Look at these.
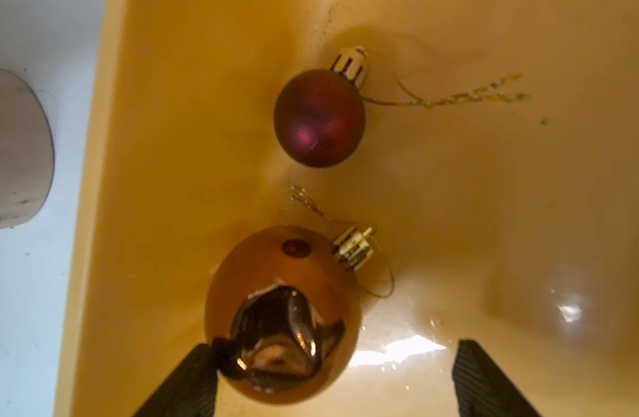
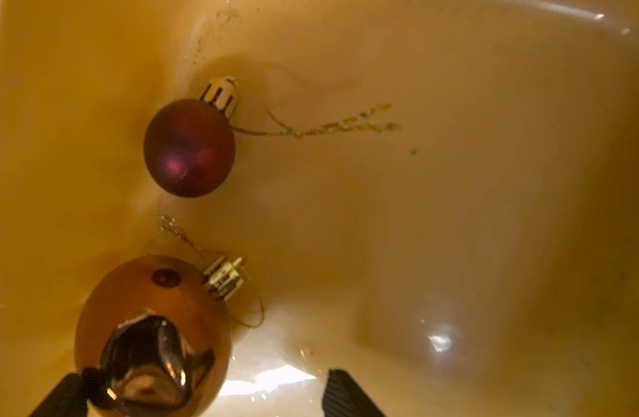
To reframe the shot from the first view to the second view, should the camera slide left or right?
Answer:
right
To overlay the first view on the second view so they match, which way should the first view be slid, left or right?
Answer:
left
